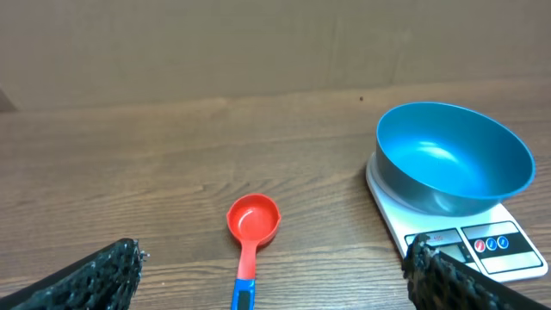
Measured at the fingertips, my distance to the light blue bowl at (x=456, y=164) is 0.387 m.
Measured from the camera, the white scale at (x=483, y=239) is 0.326 m away.
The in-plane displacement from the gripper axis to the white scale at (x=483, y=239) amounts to 0.244 m to the right and 0.160 m down.
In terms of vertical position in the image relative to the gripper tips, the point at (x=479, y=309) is further down.
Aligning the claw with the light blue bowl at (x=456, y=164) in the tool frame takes 0.252 m to the right and 0.110 m down.
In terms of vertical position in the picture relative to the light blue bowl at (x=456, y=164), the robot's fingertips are further down.
